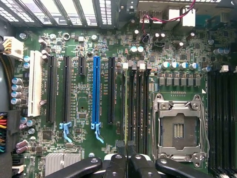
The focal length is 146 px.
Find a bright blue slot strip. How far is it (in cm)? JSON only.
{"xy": [96, 92], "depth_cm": 19.9}
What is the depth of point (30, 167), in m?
0.198
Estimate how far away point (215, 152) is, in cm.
20.5
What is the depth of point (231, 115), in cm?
20.9
